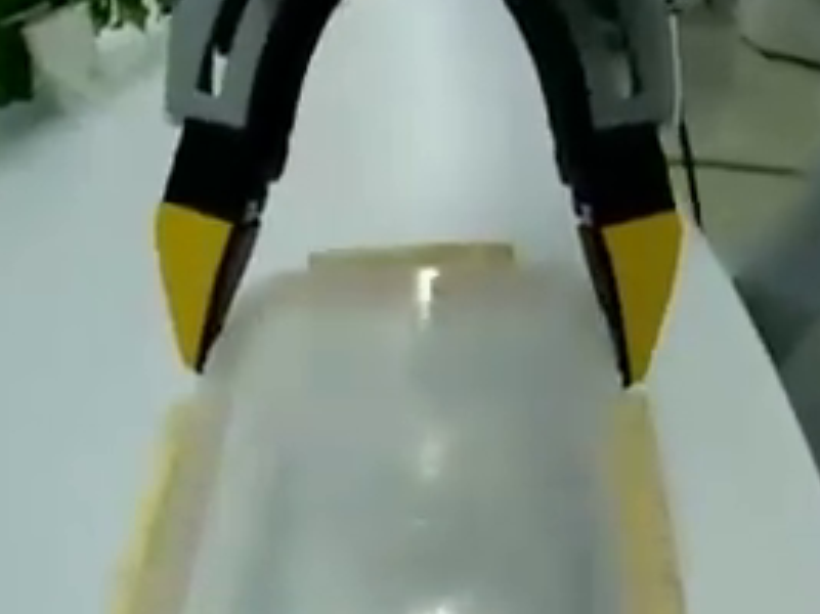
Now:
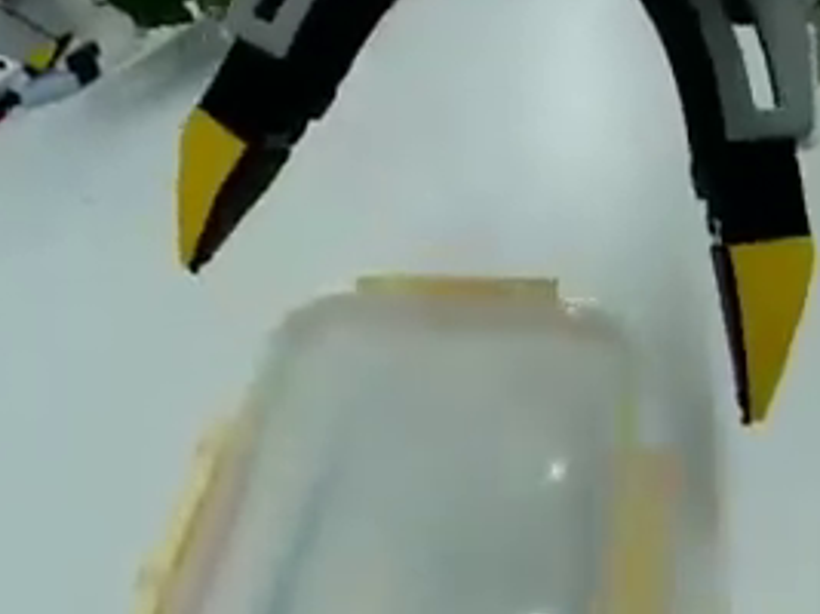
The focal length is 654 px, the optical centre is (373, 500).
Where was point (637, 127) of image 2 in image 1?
[348, 172]
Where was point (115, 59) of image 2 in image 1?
out of view
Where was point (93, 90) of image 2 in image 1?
out of view
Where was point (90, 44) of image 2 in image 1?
out of view
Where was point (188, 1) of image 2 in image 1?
out of view
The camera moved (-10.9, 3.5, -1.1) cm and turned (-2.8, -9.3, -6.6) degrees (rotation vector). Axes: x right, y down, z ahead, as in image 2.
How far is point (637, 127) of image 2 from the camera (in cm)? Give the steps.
Match in image 1: (348, 172)
Lens distortion: too large to triangulate
Estimated depth ≈ 35.7 cm
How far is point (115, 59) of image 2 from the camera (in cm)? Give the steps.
Match in image 1: out of view, so can't triangulate
Estimated depth ≈ 70.3 cm
